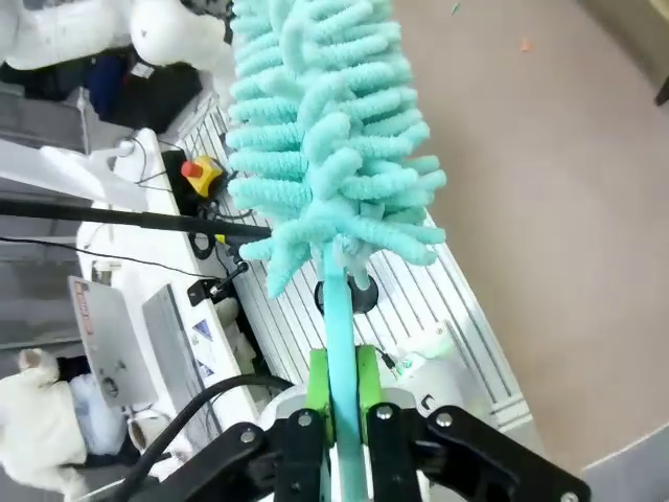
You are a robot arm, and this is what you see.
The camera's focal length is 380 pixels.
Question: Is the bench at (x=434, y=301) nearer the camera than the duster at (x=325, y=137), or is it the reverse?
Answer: Looks like the duster.

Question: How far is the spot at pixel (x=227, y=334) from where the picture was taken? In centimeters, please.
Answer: Roughly 80.8 cm.

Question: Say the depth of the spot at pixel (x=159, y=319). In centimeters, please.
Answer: Maybe 89.7 cm.

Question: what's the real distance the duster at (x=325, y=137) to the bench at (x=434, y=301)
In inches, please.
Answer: Approximately 20.7 in.

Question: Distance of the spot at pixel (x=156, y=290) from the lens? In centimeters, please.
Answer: I'd estimate 93.3 cm.

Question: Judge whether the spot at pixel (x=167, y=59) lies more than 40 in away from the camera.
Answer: no

